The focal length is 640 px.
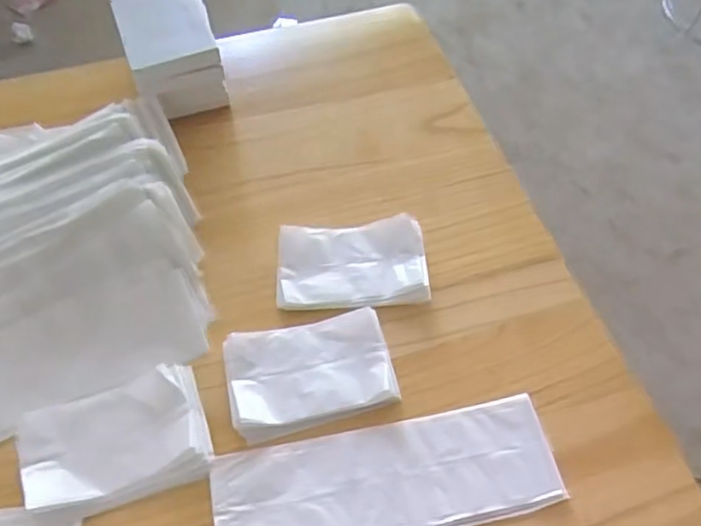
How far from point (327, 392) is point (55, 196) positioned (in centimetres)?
28.2

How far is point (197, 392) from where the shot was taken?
503 mm

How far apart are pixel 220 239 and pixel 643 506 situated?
403 mm

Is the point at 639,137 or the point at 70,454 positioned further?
the point at 639,137

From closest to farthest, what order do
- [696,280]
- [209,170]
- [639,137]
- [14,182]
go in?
[14,182] < [209,170] < [696,280] < [639,137]

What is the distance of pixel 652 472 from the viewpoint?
467 millimetres

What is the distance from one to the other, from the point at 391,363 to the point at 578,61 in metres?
1.161

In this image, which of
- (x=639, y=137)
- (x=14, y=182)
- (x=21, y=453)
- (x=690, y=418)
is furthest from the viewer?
(x=639, y=137)

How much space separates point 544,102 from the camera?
1.358 metres

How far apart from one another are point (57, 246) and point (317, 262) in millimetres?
215

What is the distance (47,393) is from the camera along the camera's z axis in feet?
1.669

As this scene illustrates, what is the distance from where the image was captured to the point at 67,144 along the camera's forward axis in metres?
0.564

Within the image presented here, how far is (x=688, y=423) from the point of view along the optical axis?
1.005m

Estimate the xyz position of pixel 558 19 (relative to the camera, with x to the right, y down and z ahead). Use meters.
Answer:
(0.495, -0.581, 1.522)

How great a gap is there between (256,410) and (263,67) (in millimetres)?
392

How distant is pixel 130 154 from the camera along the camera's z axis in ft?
1.797

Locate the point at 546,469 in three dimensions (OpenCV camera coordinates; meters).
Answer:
(0.144, 0.152, 0.469)

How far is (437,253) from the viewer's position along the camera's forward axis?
57.8 centimetres

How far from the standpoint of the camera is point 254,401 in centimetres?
49.5

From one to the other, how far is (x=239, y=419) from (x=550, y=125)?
41.72 inches

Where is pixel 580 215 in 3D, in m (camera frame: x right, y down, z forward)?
(0.432, -0.089, 1.203)

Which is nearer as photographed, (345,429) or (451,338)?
(345,429)

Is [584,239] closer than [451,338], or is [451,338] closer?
[451,338]
